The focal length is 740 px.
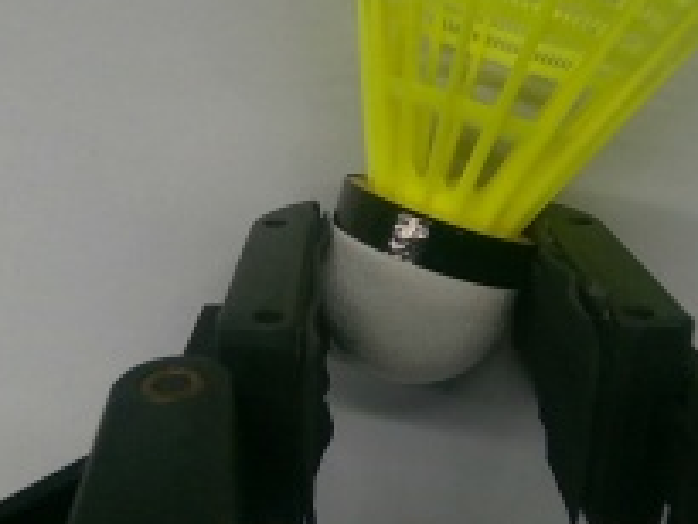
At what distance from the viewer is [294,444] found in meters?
0.068

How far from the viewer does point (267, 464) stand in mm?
69

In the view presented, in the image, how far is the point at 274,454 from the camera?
68mm

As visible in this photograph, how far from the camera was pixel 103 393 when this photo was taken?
0.382 feet

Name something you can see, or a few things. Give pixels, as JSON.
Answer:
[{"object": "yellow shuttlecock", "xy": [543, 28]}]

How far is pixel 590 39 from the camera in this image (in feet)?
0.228

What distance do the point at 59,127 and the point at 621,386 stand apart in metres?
0.096

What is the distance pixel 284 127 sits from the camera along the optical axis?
4.63 inches

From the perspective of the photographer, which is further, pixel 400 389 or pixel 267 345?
pixel 400 389

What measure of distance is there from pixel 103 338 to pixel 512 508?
0.219 feet

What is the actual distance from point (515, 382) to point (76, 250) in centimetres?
7.2

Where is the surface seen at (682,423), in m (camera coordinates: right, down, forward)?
(0.030, 0.015, 0.068)

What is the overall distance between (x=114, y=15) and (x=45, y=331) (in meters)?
0.053

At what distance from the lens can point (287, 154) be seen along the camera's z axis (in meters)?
0.117

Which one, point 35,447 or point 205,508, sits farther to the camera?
point 35,447

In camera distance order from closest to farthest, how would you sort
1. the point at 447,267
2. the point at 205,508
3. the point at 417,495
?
the point at 205,508, the point at 447,267, the point at 417,495

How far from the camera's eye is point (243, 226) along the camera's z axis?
0.117m

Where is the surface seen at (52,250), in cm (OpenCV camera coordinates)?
(-4.7, -0.2, 11.9)
